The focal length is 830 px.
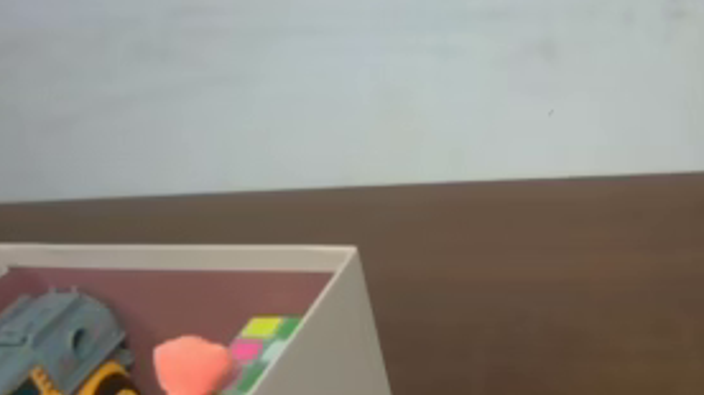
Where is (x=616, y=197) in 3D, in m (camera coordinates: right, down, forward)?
(0.188, -0.001, 0.569)

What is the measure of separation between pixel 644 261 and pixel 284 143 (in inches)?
12.27

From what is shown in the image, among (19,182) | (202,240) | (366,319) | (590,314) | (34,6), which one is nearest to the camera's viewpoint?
(366,319)

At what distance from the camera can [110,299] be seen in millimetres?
420

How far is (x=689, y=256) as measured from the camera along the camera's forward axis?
0.475 metres

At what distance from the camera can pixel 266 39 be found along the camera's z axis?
648 mm

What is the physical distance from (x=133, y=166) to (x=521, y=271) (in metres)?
0.370

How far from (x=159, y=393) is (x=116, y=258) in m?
0.070

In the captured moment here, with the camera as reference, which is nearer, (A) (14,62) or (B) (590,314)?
(B) (590,314)

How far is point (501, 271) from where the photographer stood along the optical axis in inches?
19.85

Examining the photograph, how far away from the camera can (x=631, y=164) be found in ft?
1.957

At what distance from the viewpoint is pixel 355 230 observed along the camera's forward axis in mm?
597

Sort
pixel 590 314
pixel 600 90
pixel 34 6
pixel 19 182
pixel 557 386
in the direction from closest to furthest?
pixel 557 386, pixel 590 314, pixel 600 90, pixel 34 6, pixel 19 182

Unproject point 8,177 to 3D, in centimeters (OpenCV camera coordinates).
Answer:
(-28.7, -1.5, 77.4)

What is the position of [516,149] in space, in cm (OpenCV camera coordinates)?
(12.6, -3.7, 62.1)

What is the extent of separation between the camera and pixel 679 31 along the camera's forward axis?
549mm

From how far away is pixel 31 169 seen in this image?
30.09 inches

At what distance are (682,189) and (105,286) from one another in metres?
0.378

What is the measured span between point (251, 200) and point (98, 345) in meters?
0.291

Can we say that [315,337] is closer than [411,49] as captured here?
Yes

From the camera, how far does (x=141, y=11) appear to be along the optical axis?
66.9 cm

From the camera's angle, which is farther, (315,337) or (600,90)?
(600,90)

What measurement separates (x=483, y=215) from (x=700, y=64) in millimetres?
184
